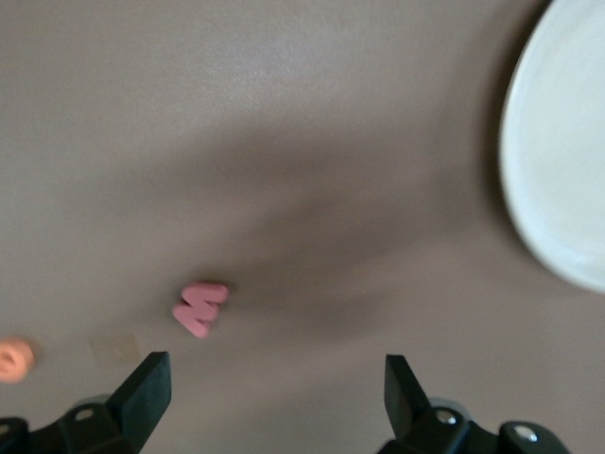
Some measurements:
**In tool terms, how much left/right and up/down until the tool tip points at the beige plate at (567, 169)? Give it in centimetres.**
right 16.5; up 8.8

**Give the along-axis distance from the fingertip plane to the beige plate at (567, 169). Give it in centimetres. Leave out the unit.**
5.6

